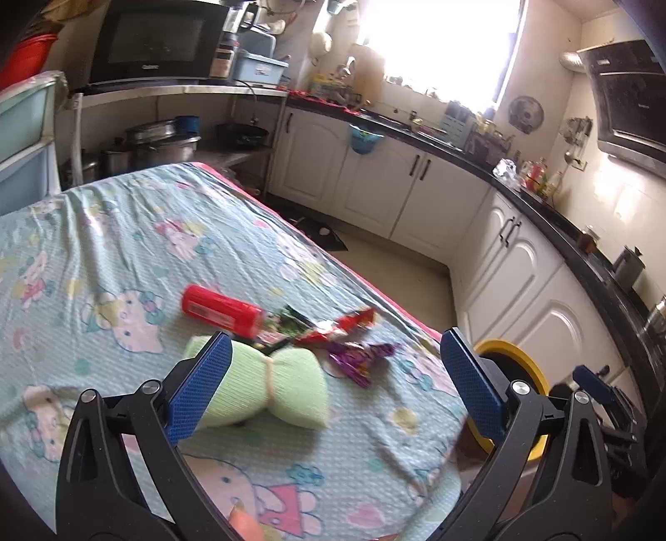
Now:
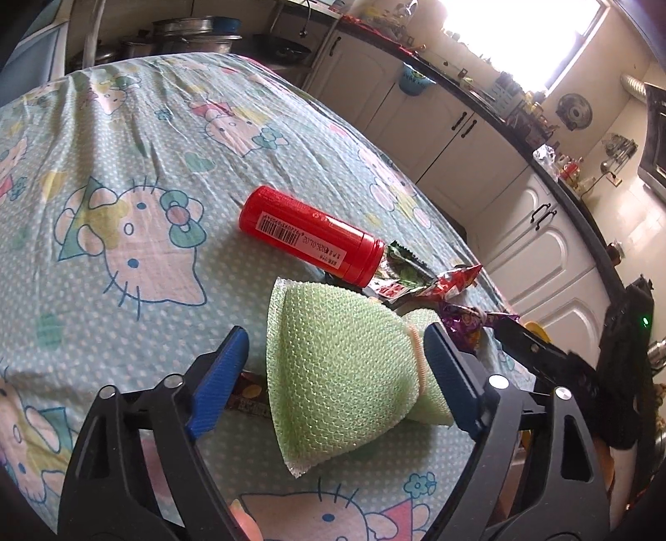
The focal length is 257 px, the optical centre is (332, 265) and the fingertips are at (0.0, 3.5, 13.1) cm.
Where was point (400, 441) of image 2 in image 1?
[283, 438]
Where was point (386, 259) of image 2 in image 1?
[278, 318]
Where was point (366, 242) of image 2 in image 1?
[248, 312]
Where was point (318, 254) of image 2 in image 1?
[222, 321]
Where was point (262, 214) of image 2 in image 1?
[189, 302]
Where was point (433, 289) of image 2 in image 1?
[311, 334]
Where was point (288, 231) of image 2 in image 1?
[204, 310]
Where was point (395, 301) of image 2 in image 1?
[274, 345]
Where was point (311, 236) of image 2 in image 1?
[215, 312]
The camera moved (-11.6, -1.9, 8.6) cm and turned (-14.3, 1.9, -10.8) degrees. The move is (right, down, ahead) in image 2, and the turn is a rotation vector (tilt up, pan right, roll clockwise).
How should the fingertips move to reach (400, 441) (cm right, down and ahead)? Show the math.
Same point in image 1: (283, 438)
Lens distortion: too large to triangulate
Depth ≈ 12.9 cm
Right of the camera ≈ 4.2 cm
Down from the camera ≈ 11.0 cm
Offset = (right, down, depth) - fingertips = (4.2, 11.0, 12.9) - (0.0, 3.5, 13.1) = (4.2, 7.5, -0.2) cm
Between the fingers? no
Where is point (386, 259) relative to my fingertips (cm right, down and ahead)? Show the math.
Same point in image 1: (278, 318)
Lens distortion: small
With the camera's turn undone = (278, 318) rotated by (14.3, -1.9, 10.8) degrees = (267, 242)
Shift in x = 267 - 386 = -119 px
Pixels from centre = 267 - 332 = -65 px
Depth = (focal length × move right - pixels from centre × move ahead) / shift = (257 × (-11.6) - (-65) × 8.6) / (-119) = (-2981.2 - (-559)) / (-119) = -2422.2 / (-119) = 20.4 cm
Right of the camera = (x - centre x) × depth / focal length = (386 - 332) × 20.4 / 257 = 4.3 cm
Down from the camera = (y - centre y) × depth / focal length = (259 - 265) × 20.4 / 257 = -0.5 cm
Offset = (right, down, depth) - fingertips = (4.3, -0.5, 20.4) - (0.0, 3.5, 13.1) = (4.3, -4.0, 7.3) cm
Between the fingers? no
